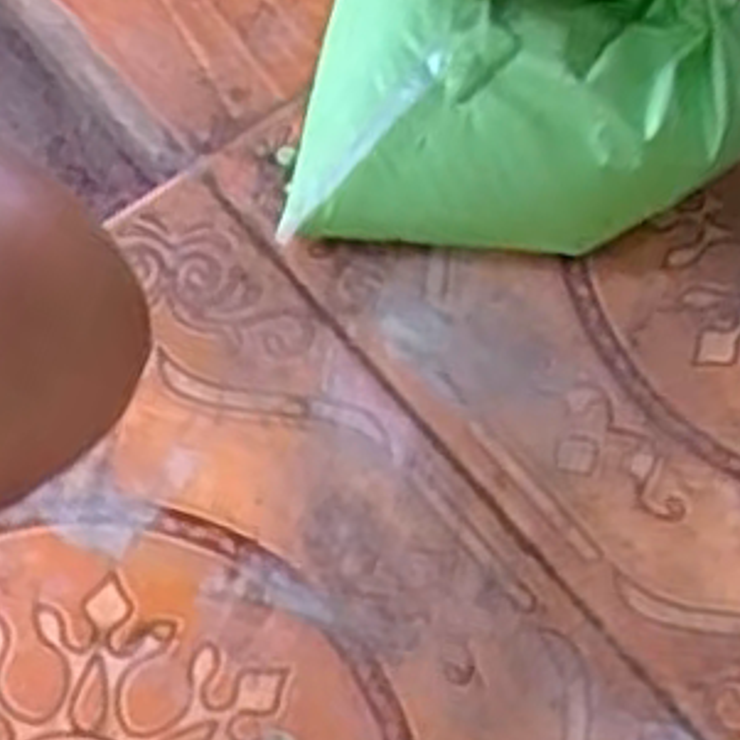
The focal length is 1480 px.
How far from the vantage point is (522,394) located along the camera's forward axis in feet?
1.946

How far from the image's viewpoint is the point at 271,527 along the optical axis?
0.560m

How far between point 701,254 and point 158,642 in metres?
0.274

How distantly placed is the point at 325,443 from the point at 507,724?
0.424 ft

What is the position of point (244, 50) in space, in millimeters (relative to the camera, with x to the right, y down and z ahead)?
(-56, -140, 663)

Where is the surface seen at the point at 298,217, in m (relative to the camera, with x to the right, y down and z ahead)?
(-0.029, -0.062, 0.611)

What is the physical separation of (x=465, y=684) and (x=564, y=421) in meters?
0.115

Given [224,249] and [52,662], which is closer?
[52,662]

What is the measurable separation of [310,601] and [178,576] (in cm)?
5.1

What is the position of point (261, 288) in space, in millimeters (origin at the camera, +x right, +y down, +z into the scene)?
(-45, -33, 609)

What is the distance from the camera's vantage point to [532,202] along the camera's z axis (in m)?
0.605

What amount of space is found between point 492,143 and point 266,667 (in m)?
0.225

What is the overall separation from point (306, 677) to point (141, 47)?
11.50 inches

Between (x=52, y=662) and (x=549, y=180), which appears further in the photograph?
(x=549, y=180)

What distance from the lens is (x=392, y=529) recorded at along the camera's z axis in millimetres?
562

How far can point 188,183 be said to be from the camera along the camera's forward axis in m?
0.635

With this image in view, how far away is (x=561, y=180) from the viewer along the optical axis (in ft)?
1.962

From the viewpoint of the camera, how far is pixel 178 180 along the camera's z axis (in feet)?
2.086

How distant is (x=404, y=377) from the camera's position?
0.593 metres

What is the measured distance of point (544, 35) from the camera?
1.975 ft
